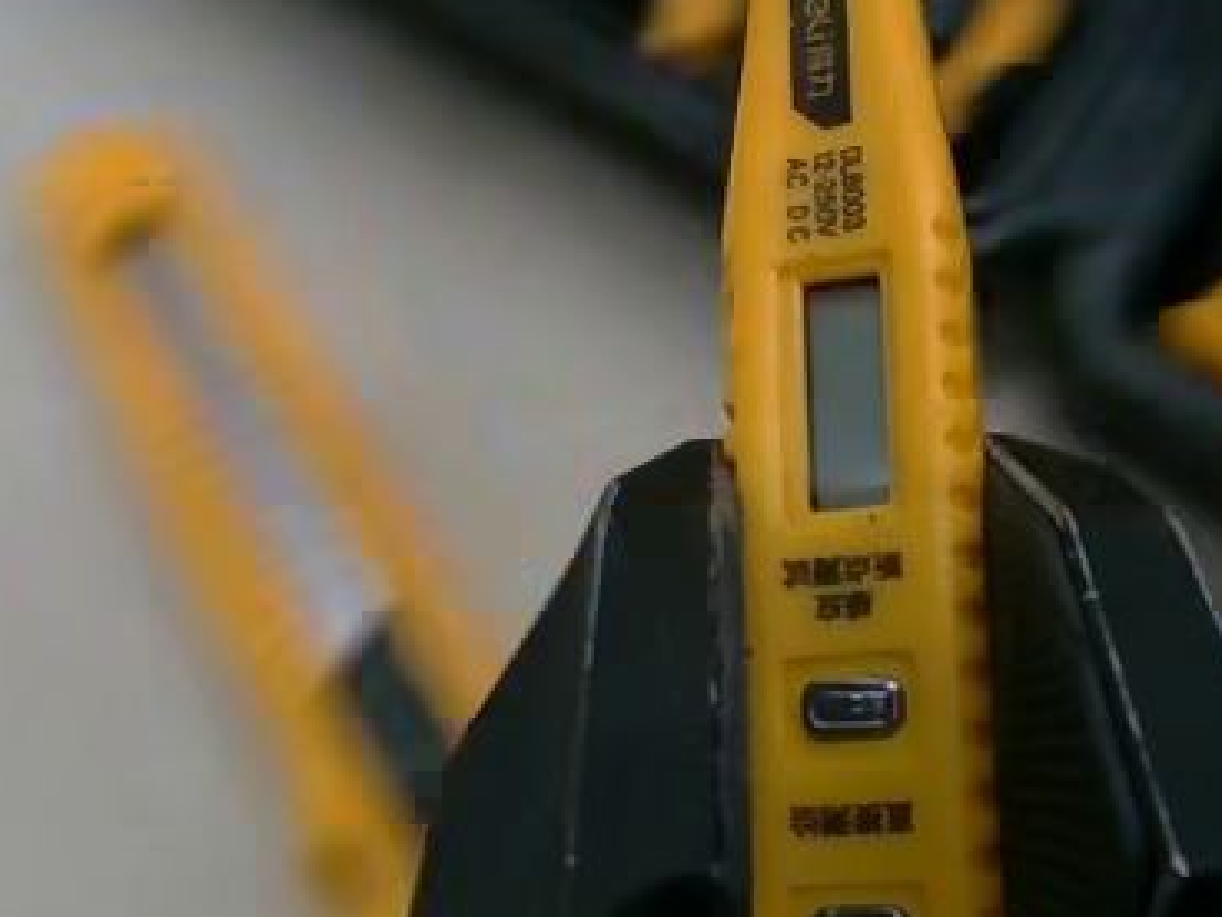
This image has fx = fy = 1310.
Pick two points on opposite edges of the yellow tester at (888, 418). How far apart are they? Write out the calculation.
True size ≈ 1.7 cm
Endpoints: (727, 426), (976, 415)
Apparent size = √((976 - 727)² + (426 - 415)²) = 249 px
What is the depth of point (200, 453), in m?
0.19
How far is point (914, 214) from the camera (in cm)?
9.3
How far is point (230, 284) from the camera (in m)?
0.20
